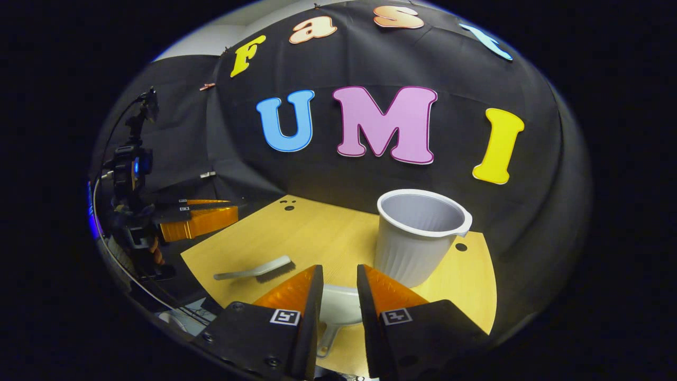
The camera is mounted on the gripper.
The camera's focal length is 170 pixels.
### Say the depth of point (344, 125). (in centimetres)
Depth: 54.9 centimetres.

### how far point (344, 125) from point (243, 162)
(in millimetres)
roughly 624 millimetres

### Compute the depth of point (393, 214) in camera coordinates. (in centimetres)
About 44.5 centimetres.

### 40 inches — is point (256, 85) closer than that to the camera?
yes

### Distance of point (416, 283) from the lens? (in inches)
14.3 inches.

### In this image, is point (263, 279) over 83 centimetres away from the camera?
no

